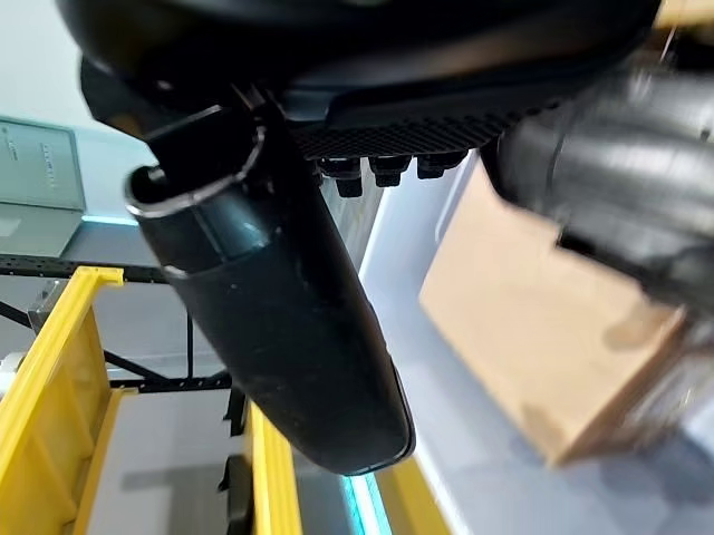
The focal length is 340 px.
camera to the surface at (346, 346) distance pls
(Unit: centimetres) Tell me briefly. The estimated depth of the surface at (346, 346) from the camera is 6.1 centimetres.
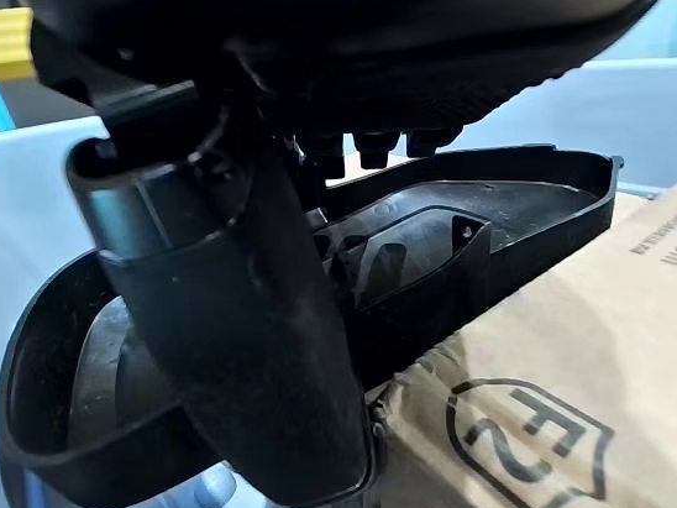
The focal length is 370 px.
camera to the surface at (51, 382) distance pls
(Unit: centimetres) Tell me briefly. The estimated depth of the surface at (51, 382) from the camera is 13.4 centimetres.
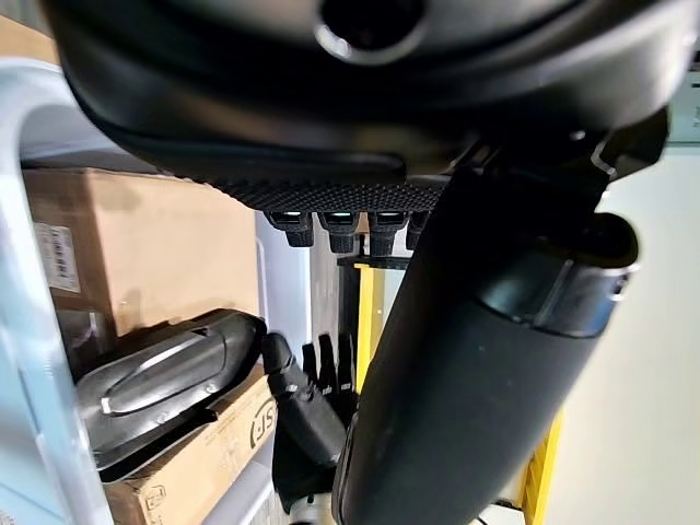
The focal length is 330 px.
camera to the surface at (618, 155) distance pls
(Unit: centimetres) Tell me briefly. The estimated depth of the surface at (618, 155) from the camera is 5.1 centimetres.
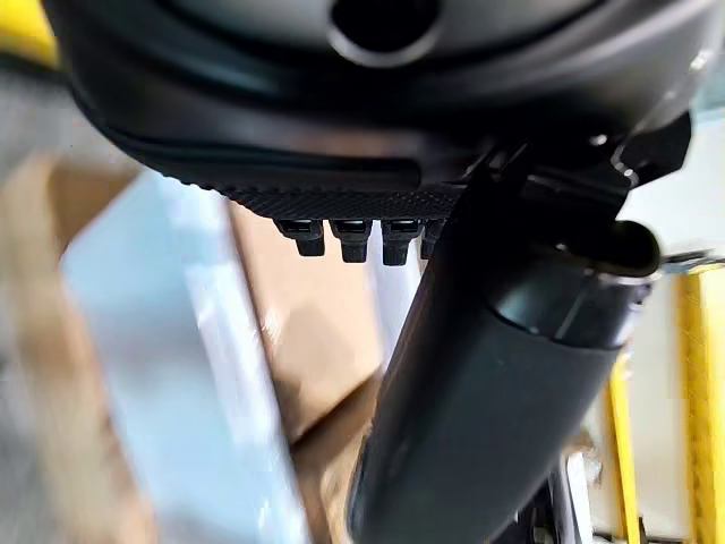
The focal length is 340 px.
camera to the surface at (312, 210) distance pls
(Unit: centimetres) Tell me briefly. The estimated depth of the surface at (312, 210) from the camera is 9.3 centimetres.
